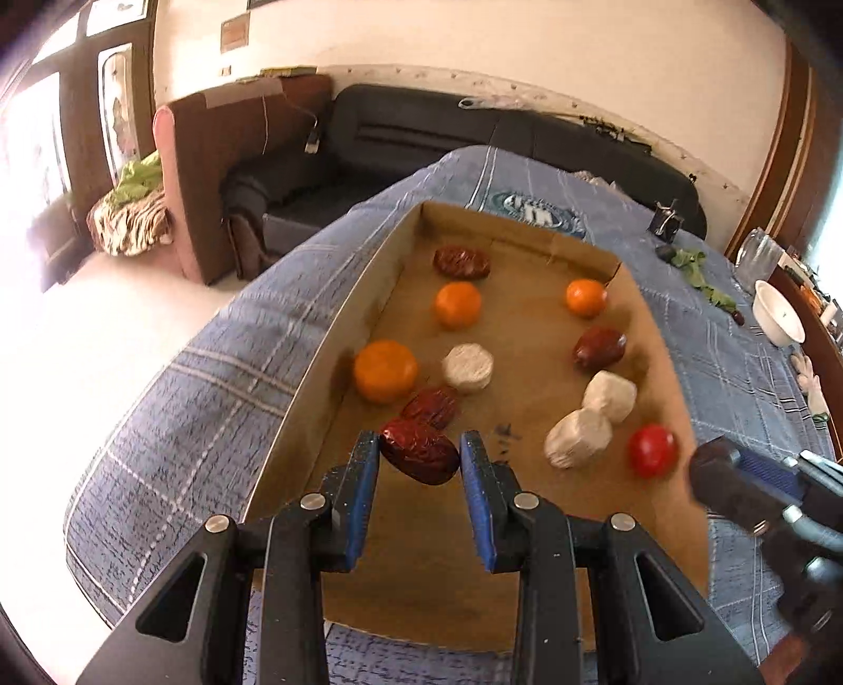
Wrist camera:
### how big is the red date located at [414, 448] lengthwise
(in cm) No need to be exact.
approx. 3 cm

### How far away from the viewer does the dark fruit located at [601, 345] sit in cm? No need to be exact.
approx. 19 cm

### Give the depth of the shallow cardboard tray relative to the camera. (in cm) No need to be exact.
approx. 11 cm

